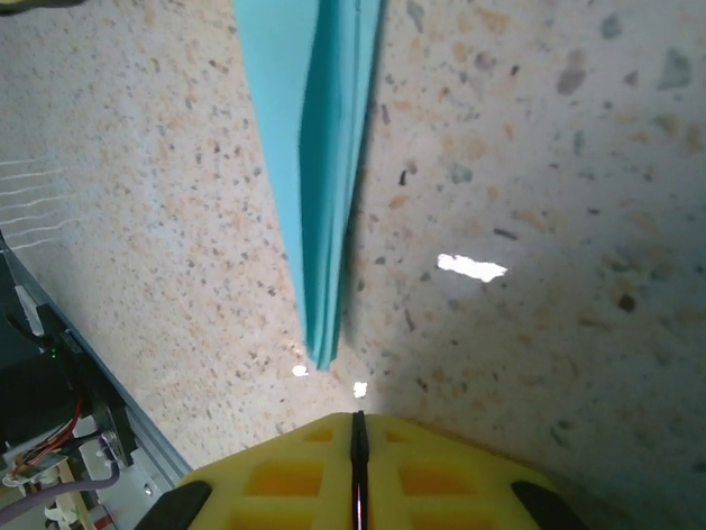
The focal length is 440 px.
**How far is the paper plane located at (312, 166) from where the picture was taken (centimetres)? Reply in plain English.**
8.1cm, roughly.

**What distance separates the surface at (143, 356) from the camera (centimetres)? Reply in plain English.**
Its depth is about 23.0cm.

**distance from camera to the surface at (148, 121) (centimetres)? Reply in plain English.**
13.3cm.

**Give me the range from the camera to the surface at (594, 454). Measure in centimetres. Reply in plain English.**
Close to 6.2cm.

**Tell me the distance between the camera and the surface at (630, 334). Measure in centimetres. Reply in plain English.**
I'd say 5.4cm.

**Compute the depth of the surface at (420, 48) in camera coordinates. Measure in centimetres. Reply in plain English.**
It's about 6.2cm away.

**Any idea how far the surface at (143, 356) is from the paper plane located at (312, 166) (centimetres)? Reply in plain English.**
Roughly 19.2cm in a straight line.

